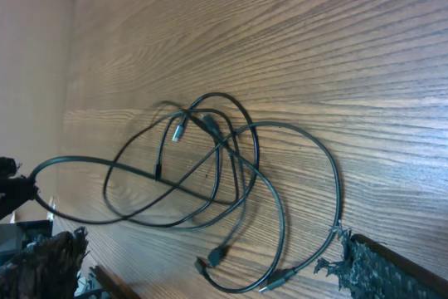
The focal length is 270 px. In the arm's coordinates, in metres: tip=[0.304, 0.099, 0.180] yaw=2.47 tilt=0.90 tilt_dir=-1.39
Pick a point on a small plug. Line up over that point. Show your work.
Small plug: at (217, 253)
Where the gripper would land: (369, 206)
Offset right in the picture ~ -0.178 m
Offset up in the picture ~ -0.072 m
Picture right, in the arm's axes = (cos(yaw), sin(yaw)) = (cos(2.47), sin(2.47)) = (-0.783, 0.622)
Picture up, in the arm's axes = (-sin(yaw), cos(yaw)) = (-0.622, -0.783)
Move = offset right * picture right + offset up * picture up = -0.178 * (-0.783, 0.622) + (-0.072) * (-0.622, -0.783) = (0.184, -0.054) m
Target = tip + move = (0.304, 0.099) + (0.184, -0.054) = (0.488, 0.045) m
Distance to move = sqrt(0.184**2 + (-0.054)**2) = 0.192 m
Lined up to begin with (within 0.02 m)? 0.192 >= 0.02, so no
